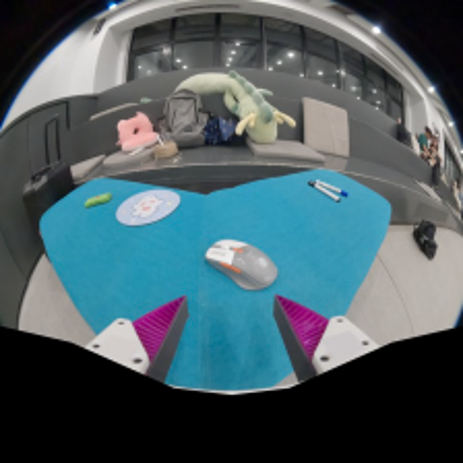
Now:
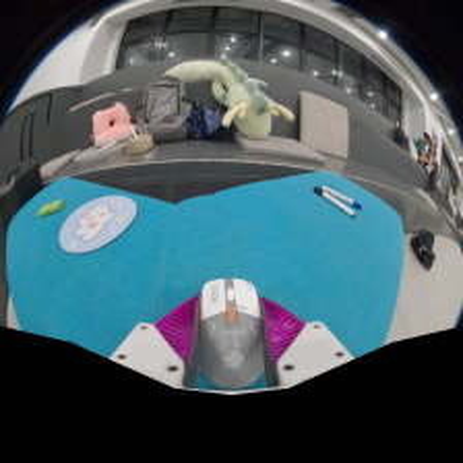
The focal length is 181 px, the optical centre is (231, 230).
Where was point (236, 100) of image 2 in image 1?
[246, 111]
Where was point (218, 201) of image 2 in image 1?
[236, 192]
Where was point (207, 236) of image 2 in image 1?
[231, 212]
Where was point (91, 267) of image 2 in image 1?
[153, 232]
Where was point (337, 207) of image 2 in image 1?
[326, 195]
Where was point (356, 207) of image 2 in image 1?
[343, 195]
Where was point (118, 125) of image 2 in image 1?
[143, 133]
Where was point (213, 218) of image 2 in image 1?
[234, 202]
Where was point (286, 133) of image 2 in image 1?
[291, 137]
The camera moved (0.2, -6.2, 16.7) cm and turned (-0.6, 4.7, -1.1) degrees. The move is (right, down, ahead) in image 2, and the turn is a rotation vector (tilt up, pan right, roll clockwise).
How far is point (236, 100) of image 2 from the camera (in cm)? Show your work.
Match in image 1: (246, 111)
Lens distortion: too large to triangulate
Depth by eye ≈ 73.7 cm
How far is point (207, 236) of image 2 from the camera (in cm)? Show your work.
Match in image 1: (231, 212)
Lens distortion: small
With the camera's turn undone = (231, 212) rotated by (0.6, -4.7, 1.1) degrees = (216, 210)
Parallax in y = 210 - 236 = -26 px
Pixels from centre = 210 - 230 = -20 px
Depth = (focal length * move down - pixels from centre * move ahead) / parallax = (181 * (-6.2) - (-20) * 16.7) / (-26) = (-1122.2 - (-334)) / (-26) = -788.2 / (-26) = 30.3 cm
